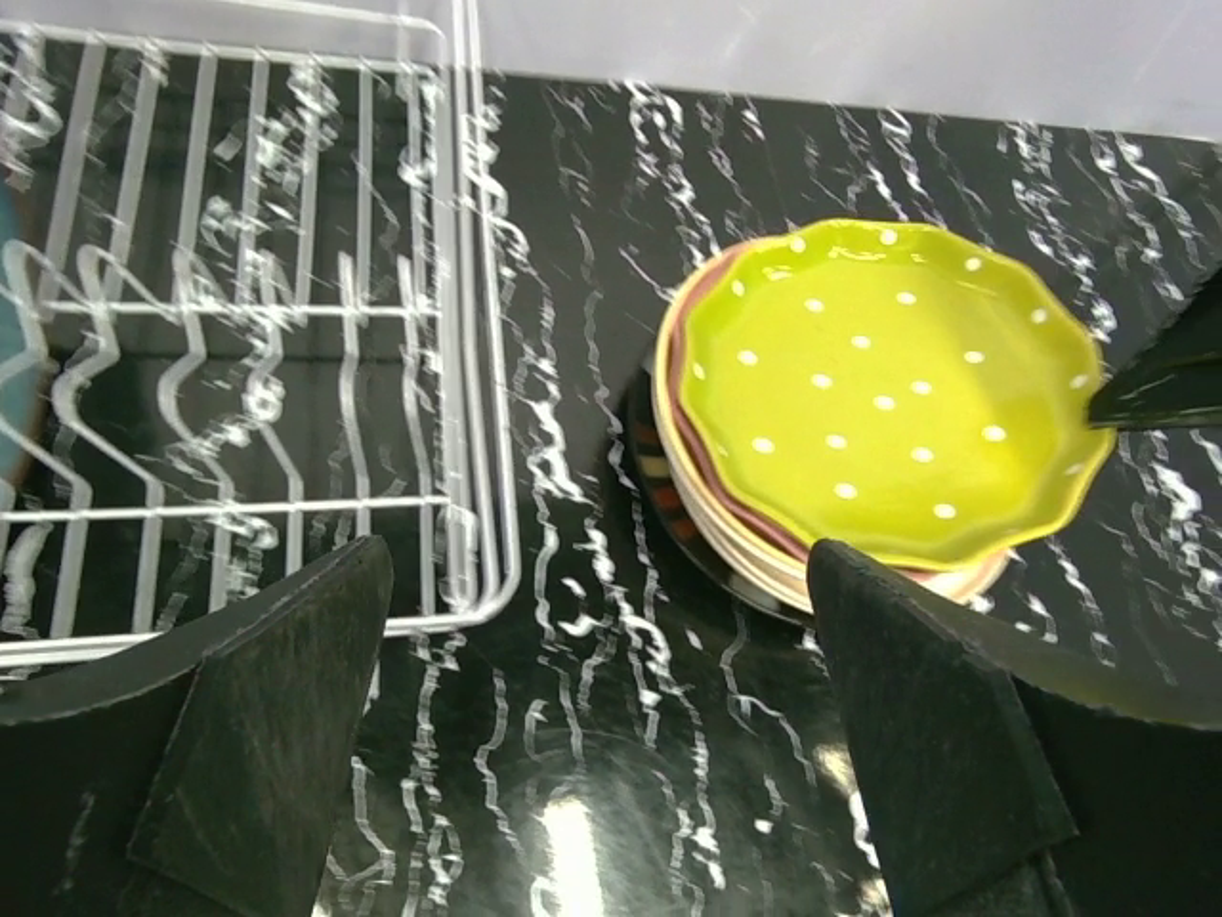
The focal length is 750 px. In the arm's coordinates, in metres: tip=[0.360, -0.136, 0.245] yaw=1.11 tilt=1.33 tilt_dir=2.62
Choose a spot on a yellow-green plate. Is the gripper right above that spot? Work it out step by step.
Yellow-green plate: pixel (888, 383)
Going straight down, the gripper lands at: (488, 717)
Error right in the picture ≈ 0.174 m
Error up in the picture ≈ 0.152 m
Picture right, in the arm's axes = (cos(yaw), sin(yaw)) = (cos(1.11), sin(1.11)) = (0.445, 0.896)
Picture up, in the arm's axes = (-sin(yaw), cos(yaw)) = (-0.896, 0.445)
Move = error right × picture right + error up × picture up = 0.174 × (0.445, 0.896) + 0.152 × (-0.896, 0.445) = (-0.059, 0.224) m
Goal = tip + move = (0.360, -0.136) + (-0.059, 0.224) = (0.301, 0.088) m
Length of the move = √((-0.059)² + 0.224²) = 0.232 m
Lined up (within 0.02 m)? 0.232 ≥ 0.02, so no
